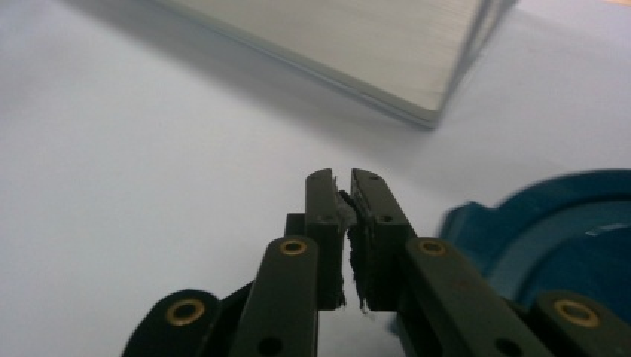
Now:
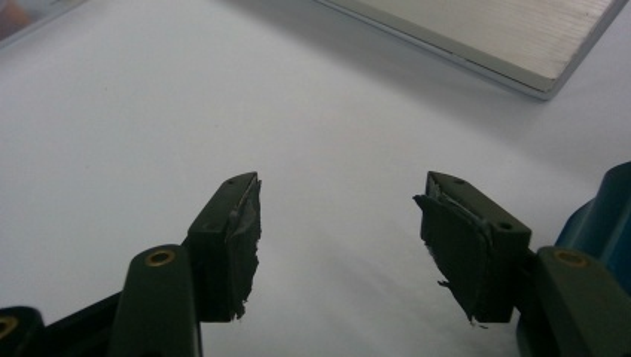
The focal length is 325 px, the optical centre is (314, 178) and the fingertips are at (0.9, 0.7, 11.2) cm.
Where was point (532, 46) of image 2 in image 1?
[416, 79]
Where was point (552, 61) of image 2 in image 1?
[433, 93]
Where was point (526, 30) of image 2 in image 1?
[411, 63]
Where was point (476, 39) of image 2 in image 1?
[368, 73]
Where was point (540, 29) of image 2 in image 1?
[423, 61]
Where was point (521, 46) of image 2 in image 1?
[407, 79]
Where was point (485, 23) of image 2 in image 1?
[376, 56]
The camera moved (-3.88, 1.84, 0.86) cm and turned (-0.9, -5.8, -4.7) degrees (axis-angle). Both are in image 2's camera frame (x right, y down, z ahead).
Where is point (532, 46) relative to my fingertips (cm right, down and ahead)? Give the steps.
In image 1: (416, 79)
Lens distortion: small
Corrected for the turn = (416, 79) rotated by (0.9, 5.8, 4.7) degrees = (463, 80)
Parallax in x = 463 - 532 = -69 px
Pixels from centre = 463 - 314 = 149 px
Depth = (focal length · move right - pixels from centre · move ahead) / parallax = (325 · (-3.88) - 149 · 0.86) / (-69) = (-1261 - 128.14) / (-69) = -1389.14 / (-69) = 20.1 cm
Right of the camera = (x - centre x) · depth / focal length = (532 - 314) · 20.1 / 325 = 13.5 cm
Down from the camera = (y - centre y) · depth / focal length = (46 - 178) · 20.1 / 325 = -8.2 cm
Offset = (right, down, depth) - fingertips = (13.5, -8.2, 20.1) - (0.9, 0.7, 11.2) = (12.6, -8.9, 8.9) cm
Would the fingertips close on that exact spot? no
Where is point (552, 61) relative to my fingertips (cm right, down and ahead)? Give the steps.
In image 1: (433, 93)
Lens distortion: small
Corrected for the turn = (433, 93) rotated by (0.9, 5.8, 4.7) degrees = (480, 95)
Parallax in x = 480 - 552 = -72 px
Pixels from centre = 480 - 314 = 166 px
Depth = (focal length · move right - pixels from centre · move ahead) / parallax = (325 · (-3.88) - 166 · 0.86) / (-72) = (-1261 - 142.76) / (-72) = -1403.76 / (-72) = 19.5 cm
Right of the camera ≈ 14.5 cm
Down from the camera ≈ -7.0 cm
Offset = (right, down, depth) - fingertips = (14.5, -7.0, 19.5) - (0.9, 0.7, 11.2) = (13.6, -7.7, 8.3) cm
Would the fingertips close on that exact spot? no
